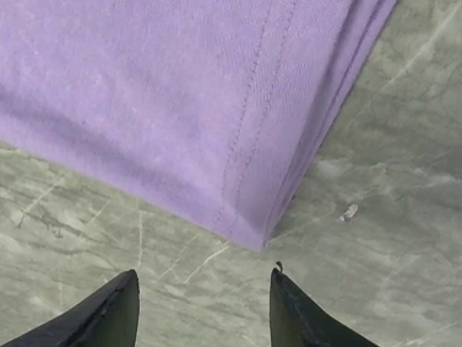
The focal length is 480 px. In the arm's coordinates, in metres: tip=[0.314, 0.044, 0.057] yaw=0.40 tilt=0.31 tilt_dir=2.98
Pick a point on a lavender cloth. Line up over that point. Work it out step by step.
Lavender cloth: at (180, 66)
Spot straight below the gripper: (237, 197)
Error right in the picture ≈ -0.019 m
Error up in the picture ≈ 0.049 m
Picture right, in the arm's axes = (cos(yaw), sin(yaw)) = (cos(0.40), sin(0.40)) = (0.921, 0.389)
Picture up, in the arm's axes = (-sin(yaw), cos(yaw)) = (-0.389, 0.921)
Move = error right * picture right + error up * picture up = -0.019 * (0.921, 0.389) + 0.049 * (-0.389, 0.921) = (-0.037, 0.038) m
Target = tip + move = (0.314, 0.044) + (-0.037, 0.038) = (0.277, 0.082) m
Length of the move = sqrt((-0.037)^2 + 0.038^2) = 0.053 m
Lined up before the move (within 0.02 m)? 0.053 >= 0.02, so no
